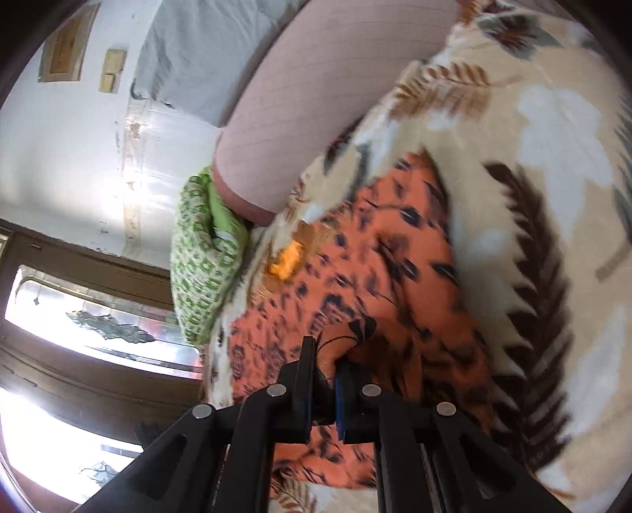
The range from the camera to pixel <462, 263> is 16.2 cm.
Looking through the camera, pixel <305, 152> is about 43.1 cm away.
Comparing pixel <343, 79> and pixel <344, 240>, the smaller distance from the camera belongs to pixel <344, 240>.
The distance of pixel <517, 374> from pixel <344, 240> is about 21.0 cm.
From the viewpoint, pixel <153, 279> is farther than pixel <419, 202> by approximately 98.3 cm.
The Euclidean distance from pixel <462, 263> to pixel <419, 202> measures 6.2 cm.
